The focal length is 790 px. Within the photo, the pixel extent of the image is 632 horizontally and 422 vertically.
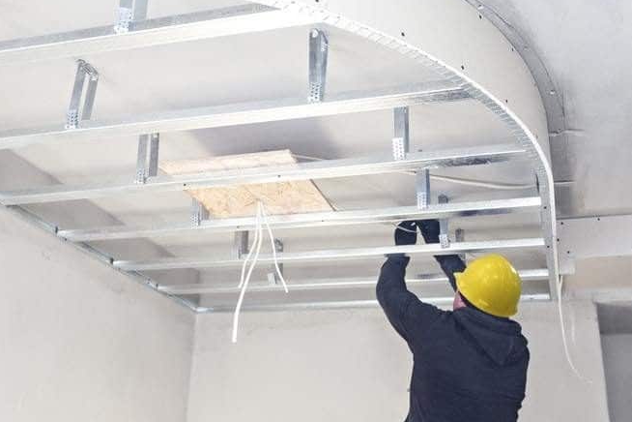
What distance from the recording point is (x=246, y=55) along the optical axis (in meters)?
2.71

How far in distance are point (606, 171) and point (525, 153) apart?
2.96 feet

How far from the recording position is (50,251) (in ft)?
12.8

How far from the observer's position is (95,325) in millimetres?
4222

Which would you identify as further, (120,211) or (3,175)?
(120,211)

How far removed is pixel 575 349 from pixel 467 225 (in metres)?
1.06

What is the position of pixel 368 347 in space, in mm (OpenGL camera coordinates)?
(321, -838, -4899)

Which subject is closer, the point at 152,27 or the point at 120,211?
the point at 152,27

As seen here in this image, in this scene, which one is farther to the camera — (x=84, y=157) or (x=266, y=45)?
(x=84, y=157)

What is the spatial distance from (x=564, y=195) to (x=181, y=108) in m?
1.86

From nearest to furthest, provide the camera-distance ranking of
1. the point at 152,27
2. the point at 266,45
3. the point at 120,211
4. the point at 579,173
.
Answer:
the point at 152,27 → the point at 266,45 → the point at 579,173 → the point at 120,211

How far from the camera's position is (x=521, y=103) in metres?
2.51

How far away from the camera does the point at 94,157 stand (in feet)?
11.9

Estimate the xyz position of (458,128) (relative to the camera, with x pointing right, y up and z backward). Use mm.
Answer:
(571, 332, -3172)

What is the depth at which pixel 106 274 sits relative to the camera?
4.37 meters

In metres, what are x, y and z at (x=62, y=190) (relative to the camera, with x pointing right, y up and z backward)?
(-1.07, 0.09, -3.27)

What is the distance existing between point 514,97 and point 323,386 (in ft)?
9.48

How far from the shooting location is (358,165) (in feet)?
9.53

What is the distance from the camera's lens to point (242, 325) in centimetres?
523

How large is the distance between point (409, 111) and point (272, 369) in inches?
98.5

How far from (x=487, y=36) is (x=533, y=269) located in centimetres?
219

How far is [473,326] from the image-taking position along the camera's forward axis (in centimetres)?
285

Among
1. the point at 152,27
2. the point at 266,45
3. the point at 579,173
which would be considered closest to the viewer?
the point at 152,27
